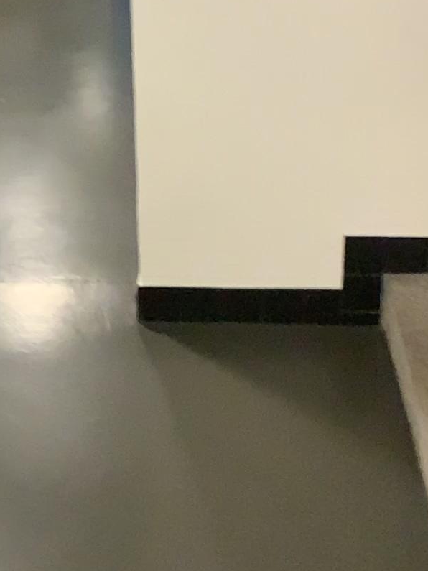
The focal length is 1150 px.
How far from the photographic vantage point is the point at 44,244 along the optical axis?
3.20 m

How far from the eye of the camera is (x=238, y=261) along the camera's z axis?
8.91ft

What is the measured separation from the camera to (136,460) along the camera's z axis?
2.34 m

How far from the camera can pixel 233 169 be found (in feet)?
8.54

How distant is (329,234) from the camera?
269 cm

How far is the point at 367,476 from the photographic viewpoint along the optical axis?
2.30 meters

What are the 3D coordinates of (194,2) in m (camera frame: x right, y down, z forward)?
(-0.04, -0.61, 2.42)

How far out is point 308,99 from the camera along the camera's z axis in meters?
2.52

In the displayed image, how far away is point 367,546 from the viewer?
213 cm

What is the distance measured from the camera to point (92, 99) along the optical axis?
430cm
